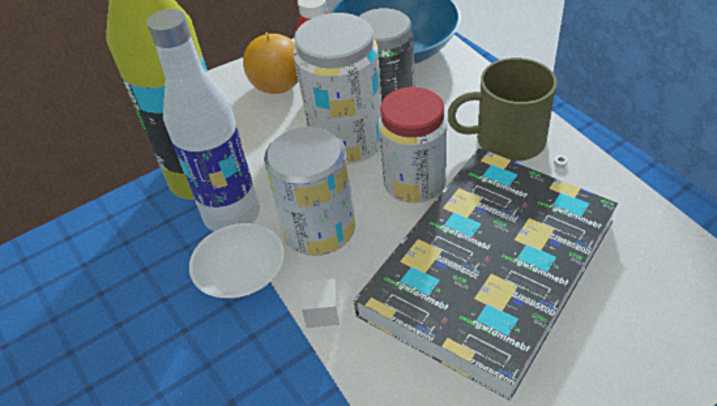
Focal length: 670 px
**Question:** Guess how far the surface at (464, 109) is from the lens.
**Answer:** The camera is 79.9 centimeters from the surface at (464, 109).

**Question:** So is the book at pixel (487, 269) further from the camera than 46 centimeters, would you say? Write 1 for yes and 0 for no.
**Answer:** 1

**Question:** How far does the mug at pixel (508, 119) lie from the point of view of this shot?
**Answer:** 69.0 centimeters from the camera.

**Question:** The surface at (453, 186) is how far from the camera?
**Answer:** About 67.6 centimeters from the camera.

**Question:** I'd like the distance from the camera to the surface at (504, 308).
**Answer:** Close to 57.1 centimeters.

